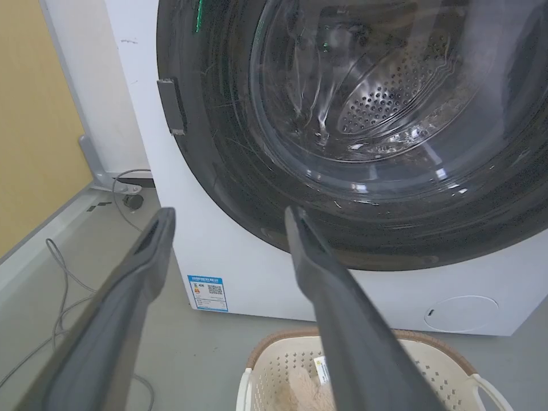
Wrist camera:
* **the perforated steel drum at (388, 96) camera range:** 35.7 cm
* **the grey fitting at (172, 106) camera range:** 28.3 cm
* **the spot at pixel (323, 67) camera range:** 33.6 cm
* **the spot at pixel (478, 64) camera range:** 32.7 cm
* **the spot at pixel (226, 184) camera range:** 35.3 cm
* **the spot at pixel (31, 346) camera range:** 53.9 cm
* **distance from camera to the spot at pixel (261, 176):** 36.3 cm
